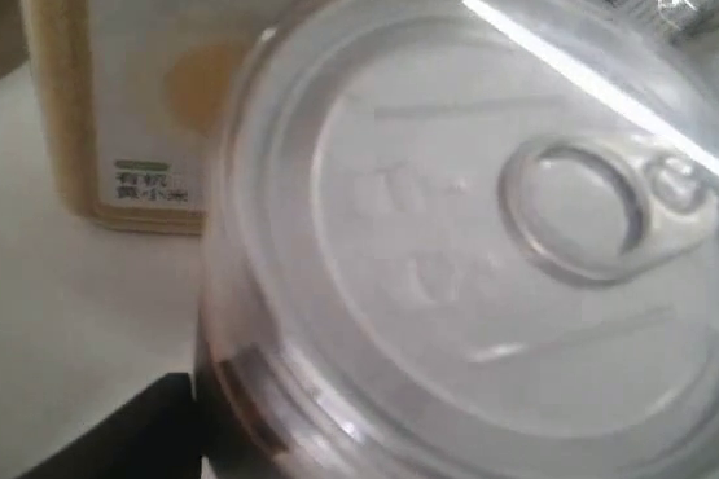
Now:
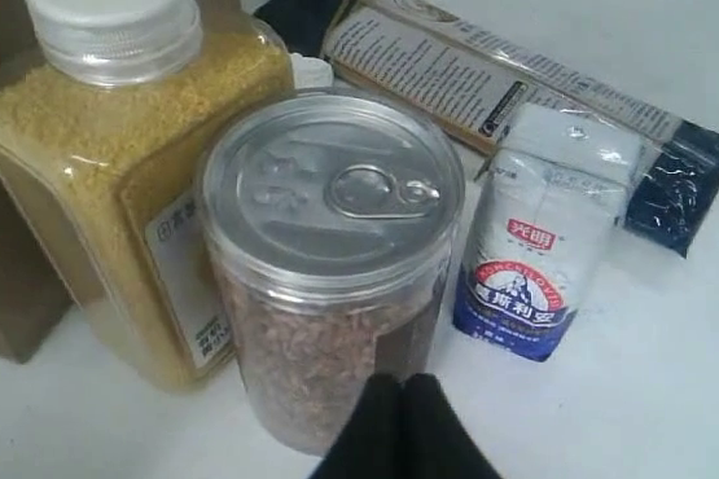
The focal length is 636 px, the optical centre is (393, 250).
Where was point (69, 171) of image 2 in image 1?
out of view
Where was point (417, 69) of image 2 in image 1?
out of view
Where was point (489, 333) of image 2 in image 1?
hidden
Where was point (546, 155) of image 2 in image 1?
out of view
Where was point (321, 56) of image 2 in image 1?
out of view
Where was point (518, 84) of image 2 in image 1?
out of view
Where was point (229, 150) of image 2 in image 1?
out of view
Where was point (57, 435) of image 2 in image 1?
out of view
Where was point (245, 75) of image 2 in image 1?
out of view
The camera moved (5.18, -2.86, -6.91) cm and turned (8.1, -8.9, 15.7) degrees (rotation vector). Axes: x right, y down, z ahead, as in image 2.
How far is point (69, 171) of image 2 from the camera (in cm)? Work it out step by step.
In image 1: out of view, so can't triangulate
Depth by eye ≈ 16.4 cm
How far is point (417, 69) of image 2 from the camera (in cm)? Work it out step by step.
In image 1: out of view, so can't triangulate
Depth by eye ≈ 36.6 cm
